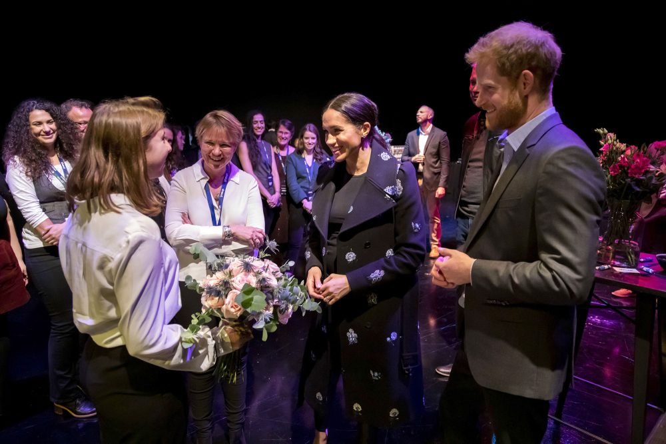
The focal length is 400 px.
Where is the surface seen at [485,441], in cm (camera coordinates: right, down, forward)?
(84, 121, 220)

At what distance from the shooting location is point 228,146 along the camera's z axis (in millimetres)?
2070

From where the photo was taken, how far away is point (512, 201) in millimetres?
1200

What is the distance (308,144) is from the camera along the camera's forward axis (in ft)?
16.2

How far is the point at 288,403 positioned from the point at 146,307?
5.94 feet

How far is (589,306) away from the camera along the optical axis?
6.98 ft

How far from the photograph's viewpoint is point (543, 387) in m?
1.22

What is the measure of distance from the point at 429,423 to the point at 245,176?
1808 millimetres

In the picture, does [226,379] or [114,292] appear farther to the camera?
[226,379]

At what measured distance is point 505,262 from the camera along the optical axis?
3.95ft

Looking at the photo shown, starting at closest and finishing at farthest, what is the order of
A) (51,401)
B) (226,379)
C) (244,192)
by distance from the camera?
(226,379), (244,192), (51,401)

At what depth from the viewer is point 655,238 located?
3781 millimetres

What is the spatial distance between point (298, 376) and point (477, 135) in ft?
7.47

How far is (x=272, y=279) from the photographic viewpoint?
1.41 m

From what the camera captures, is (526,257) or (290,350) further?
(290,350)

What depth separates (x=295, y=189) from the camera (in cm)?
488

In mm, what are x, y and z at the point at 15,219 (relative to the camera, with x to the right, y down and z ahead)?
(-3383, -25, 4250)

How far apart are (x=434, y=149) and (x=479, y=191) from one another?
245 cm

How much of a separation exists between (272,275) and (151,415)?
571mm

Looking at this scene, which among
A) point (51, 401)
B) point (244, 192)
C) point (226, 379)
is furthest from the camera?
point (51, 401)

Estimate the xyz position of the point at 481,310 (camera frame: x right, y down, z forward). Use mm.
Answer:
(488, 290, 1312)

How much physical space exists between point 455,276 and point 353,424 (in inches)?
60.7

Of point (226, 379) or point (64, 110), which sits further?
point (64, 110)
